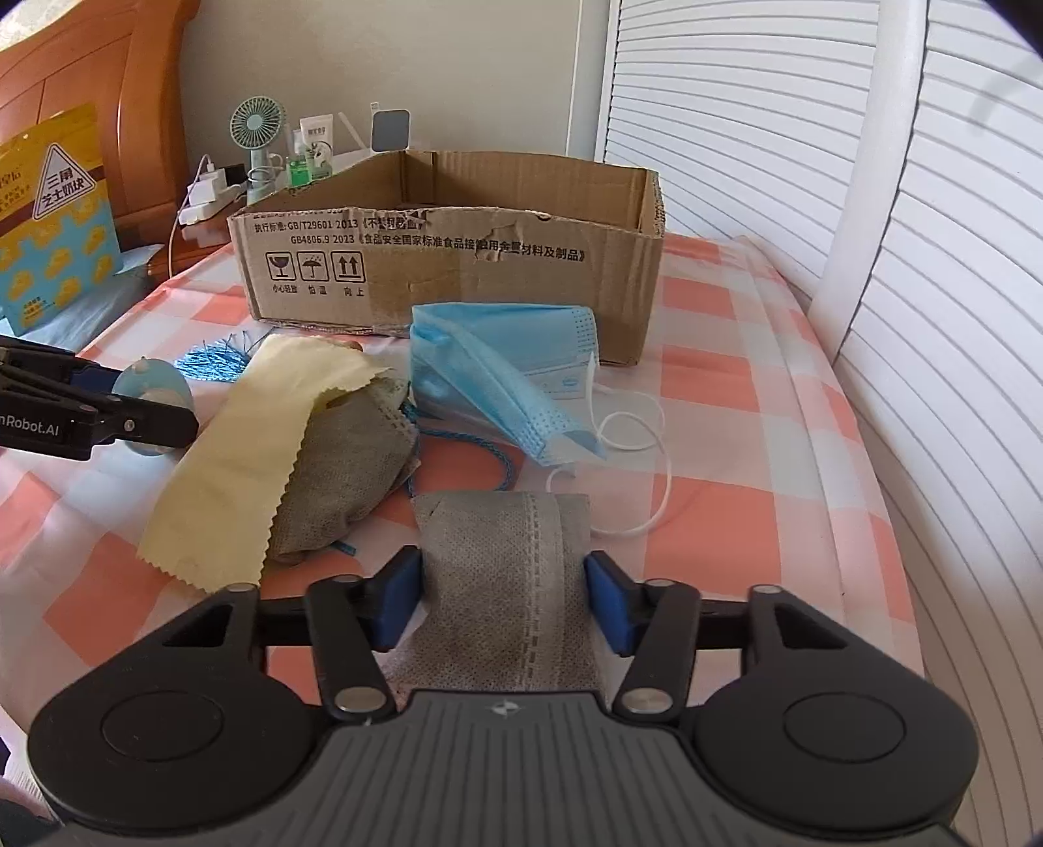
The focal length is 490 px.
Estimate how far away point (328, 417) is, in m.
0.183
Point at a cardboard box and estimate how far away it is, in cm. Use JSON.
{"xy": [407, 227], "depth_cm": 22.1}
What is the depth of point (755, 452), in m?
0.208
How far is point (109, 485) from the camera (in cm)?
18.0
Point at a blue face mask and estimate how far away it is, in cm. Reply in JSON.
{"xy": [505, 365], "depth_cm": 16.9}
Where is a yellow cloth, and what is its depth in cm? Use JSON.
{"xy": [208, 528], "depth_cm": 14.5}
